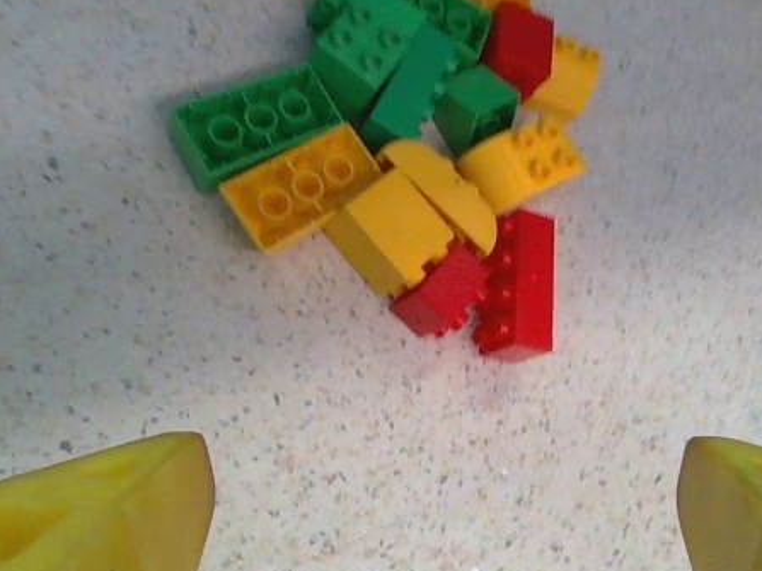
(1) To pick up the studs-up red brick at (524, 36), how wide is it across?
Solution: 1.4 in
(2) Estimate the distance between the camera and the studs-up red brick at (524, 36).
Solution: 13.4 in
